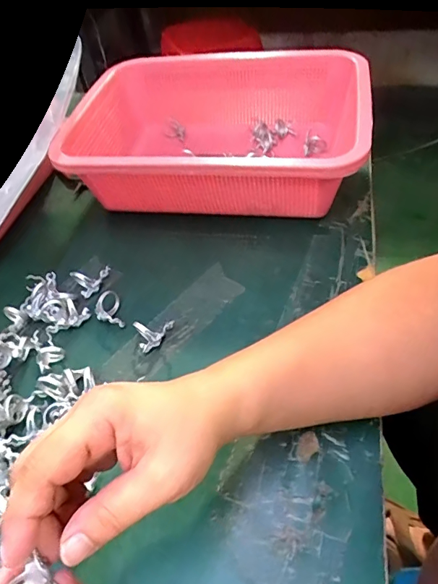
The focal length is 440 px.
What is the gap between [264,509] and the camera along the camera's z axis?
0.277 metres

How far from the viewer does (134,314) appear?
392 millimetres

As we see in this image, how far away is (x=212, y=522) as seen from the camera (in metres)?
0.275

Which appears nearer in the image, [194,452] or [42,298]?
[194,452]

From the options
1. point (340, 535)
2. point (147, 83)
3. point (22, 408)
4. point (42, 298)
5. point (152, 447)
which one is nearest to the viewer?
point (152, 447)

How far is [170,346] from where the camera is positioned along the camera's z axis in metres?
0.364

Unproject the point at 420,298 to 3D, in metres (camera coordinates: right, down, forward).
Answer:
(0.133, 0.005, 0.290)

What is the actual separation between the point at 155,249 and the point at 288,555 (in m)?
0.289

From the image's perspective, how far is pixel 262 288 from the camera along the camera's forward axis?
0.395 m

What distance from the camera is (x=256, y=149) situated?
0.498 metres

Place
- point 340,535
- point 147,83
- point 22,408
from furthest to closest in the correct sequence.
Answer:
point 147,83 → point 22,408 → point 340,535

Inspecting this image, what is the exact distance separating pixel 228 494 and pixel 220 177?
25.4 cm

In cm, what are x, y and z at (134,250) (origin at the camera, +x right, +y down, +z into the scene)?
(-8.6, -4.2, 44.2)

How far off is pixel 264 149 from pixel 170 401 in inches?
13.68

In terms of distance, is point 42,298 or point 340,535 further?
point 42,298

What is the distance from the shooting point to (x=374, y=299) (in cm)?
29.2

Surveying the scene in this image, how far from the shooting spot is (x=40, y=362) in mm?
359

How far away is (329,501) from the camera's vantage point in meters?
0.275

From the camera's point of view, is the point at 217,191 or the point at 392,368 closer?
the point at 392,368

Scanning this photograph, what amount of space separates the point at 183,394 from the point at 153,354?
0.447 ft

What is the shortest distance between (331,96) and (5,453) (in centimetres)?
45.6

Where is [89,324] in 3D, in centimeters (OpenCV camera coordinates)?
(-11.5, 2.9, 38.8)

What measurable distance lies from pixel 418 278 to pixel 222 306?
0.160 metres
